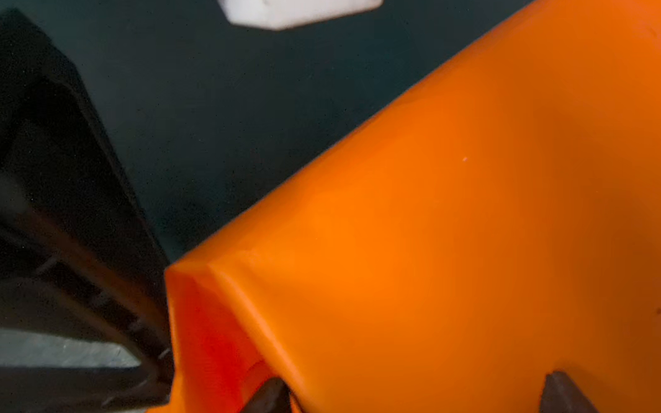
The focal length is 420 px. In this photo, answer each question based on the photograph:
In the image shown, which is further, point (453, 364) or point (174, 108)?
point (174, 108)

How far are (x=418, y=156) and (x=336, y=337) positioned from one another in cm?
4.7

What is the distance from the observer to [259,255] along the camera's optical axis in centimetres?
10.5

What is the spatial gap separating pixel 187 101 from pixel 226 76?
2.0 cm

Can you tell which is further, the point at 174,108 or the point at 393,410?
the point at 174,108

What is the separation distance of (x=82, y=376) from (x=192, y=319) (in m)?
0.027

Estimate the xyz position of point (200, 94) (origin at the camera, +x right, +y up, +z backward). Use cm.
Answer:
(-5.7, 4.8, -19.6)

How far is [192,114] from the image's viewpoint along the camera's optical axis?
195 mm

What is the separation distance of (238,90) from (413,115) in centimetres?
10.9

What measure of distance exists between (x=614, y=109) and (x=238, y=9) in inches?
4.33

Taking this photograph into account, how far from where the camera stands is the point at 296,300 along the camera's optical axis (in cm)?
10.3

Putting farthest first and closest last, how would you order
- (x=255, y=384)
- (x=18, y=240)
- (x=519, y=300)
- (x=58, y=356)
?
1. (x=58, y=356)
2. (x=255, y=384)
3. (x=519, y=300)
4. (x=18, y=240)

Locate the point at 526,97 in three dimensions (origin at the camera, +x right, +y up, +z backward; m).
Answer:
(0.058, 0.030, -0.114)

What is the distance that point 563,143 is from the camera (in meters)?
0.112

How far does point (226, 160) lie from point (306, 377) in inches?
4.49

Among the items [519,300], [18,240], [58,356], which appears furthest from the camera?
[58,356]

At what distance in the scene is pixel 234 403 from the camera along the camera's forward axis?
5.09 inches

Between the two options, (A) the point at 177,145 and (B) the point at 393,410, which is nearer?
(B) the point at 393,410

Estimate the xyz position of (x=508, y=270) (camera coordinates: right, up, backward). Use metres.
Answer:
(0.047, -0.015, -0.105)

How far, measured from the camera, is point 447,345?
0.329ft

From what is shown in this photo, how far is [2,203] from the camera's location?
7.6 centimetres

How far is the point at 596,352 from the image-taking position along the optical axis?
102mm

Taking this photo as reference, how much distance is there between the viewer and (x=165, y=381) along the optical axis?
12.7 centimetres
